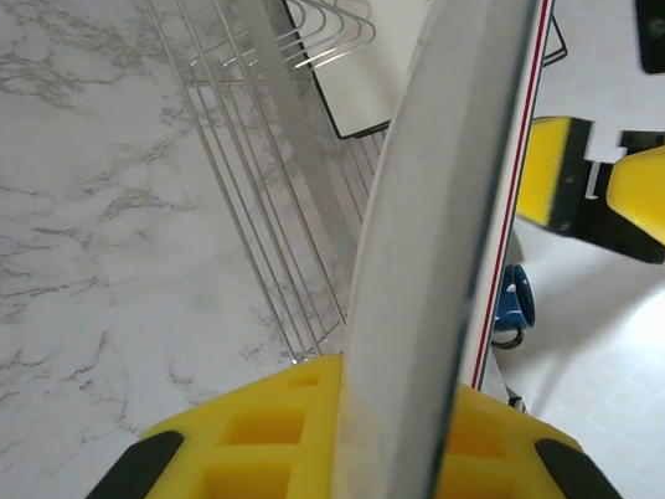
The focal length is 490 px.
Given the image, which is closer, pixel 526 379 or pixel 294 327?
pixel 294 327

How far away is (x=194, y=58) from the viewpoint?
12.82 inches

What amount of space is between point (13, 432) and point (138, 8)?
10.23 inches

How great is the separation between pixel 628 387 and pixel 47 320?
78.7cm

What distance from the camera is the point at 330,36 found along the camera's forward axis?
40.3 centimetres

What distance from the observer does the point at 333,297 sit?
41.4 cm

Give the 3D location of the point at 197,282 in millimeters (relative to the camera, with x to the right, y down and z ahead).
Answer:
(-84, 20, 308)

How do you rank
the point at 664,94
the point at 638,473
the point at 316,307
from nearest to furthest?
the point at 316,307, the point at 664,94, the point at 638,473

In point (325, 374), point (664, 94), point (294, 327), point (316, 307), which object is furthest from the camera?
point (664, 94)

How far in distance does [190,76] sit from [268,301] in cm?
16.9

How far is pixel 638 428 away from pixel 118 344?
0.80 m

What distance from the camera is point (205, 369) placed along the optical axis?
297 mm

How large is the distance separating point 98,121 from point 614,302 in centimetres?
70.2

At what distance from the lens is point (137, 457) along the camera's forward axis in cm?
6.2

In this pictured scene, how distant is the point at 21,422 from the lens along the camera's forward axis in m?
0.21

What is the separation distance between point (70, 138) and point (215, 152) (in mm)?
105

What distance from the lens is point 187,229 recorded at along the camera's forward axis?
0.31 m

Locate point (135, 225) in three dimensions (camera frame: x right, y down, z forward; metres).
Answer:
(-0.111, -0.014, 0.280)

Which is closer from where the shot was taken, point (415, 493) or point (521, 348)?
point (415, 493)

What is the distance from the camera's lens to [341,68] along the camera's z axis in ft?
1.39

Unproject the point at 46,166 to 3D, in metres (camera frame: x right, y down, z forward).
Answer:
(-0.142, -0.041, 0.246)

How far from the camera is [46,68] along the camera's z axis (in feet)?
0.84

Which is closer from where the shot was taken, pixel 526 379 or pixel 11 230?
pixel 11 230
